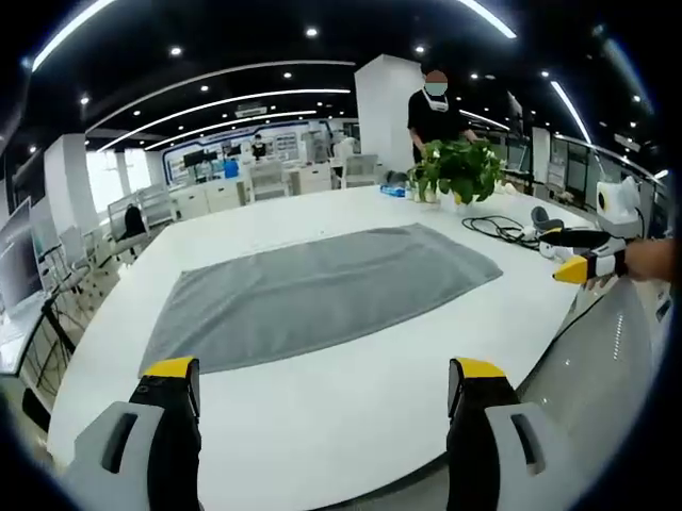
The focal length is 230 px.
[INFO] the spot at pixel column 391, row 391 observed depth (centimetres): 22.1
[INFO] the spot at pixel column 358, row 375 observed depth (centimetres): 24.6
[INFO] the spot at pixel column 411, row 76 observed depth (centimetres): 256.3
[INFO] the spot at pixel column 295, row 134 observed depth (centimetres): 589.9
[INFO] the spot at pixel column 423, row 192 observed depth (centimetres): 77.4
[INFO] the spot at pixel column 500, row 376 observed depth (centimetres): 7.3
